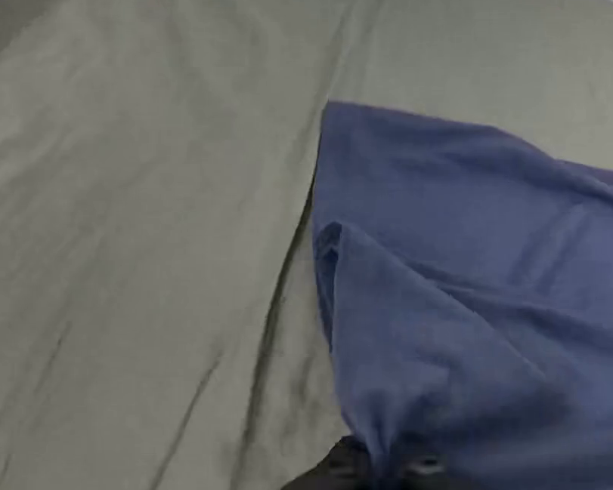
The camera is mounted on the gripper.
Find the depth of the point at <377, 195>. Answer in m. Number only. 0.284
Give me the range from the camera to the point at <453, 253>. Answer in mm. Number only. 256
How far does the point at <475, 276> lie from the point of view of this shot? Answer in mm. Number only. 244
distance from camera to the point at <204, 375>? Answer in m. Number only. 0.211
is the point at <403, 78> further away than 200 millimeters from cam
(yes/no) Yes.
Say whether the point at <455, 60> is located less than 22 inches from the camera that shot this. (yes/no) Yes.
